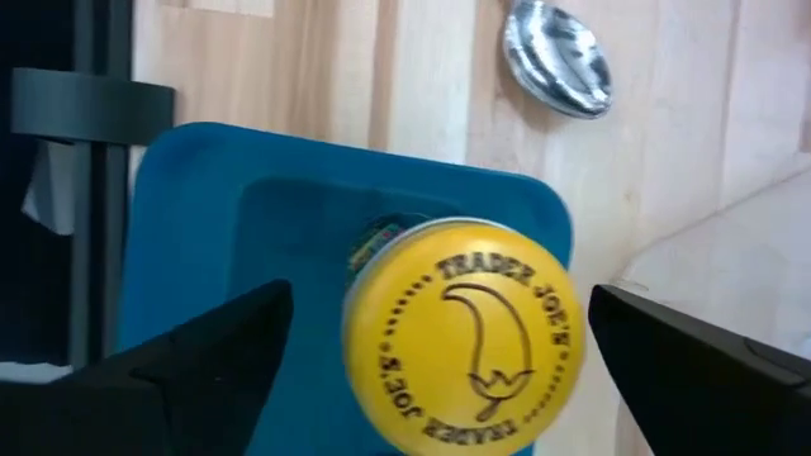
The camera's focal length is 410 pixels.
> The blue square tray near (217, 215): left or right of the hand?
Left.
> Robot, how far forward along the approach axis is the blue square tray near (217, 215) from your fingertips?
6.6 cm.
> How far away is the yellow printed lid near (463, 335) from the hand's fingertips?
3.4 cm.
